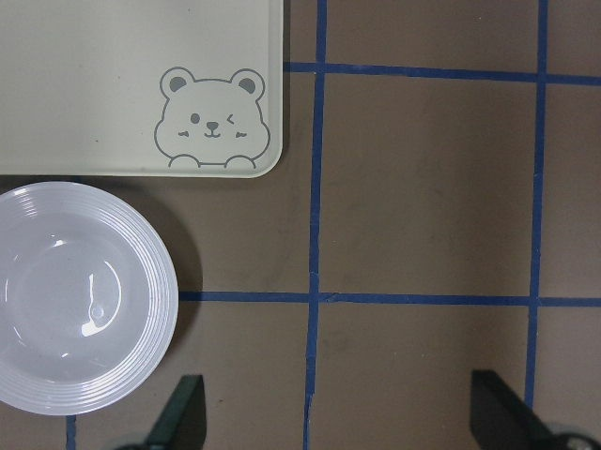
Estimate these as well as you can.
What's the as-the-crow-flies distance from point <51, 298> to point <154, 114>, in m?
0.213

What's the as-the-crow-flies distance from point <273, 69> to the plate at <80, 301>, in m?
0.306

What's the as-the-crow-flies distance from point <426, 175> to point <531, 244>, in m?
0.137

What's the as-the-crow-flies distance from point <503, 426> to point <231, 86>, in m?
0.399

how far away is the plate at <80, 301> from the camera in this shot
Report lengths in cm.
44.1

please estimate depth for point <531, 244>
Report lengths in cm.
47.0

